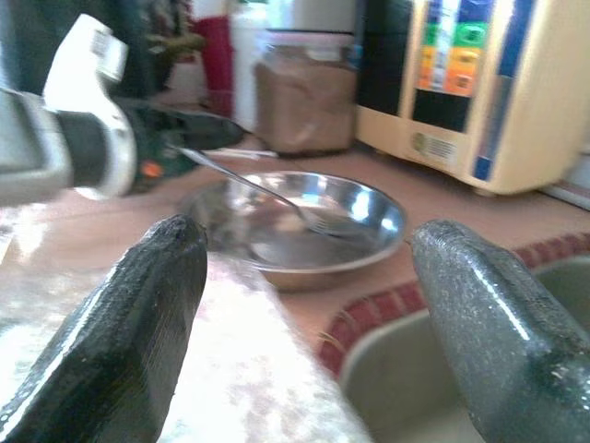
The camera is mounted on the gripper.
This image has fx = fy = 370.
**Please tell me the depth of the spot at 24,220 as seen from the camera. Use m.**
Roughly 0.315 m.

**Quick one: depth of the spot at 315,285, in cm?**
Estimated at 22.5 cm.

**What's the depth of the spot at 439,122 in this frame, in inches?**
14.1 in from the camera.

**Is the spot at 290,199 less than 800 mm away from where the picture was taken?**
yes

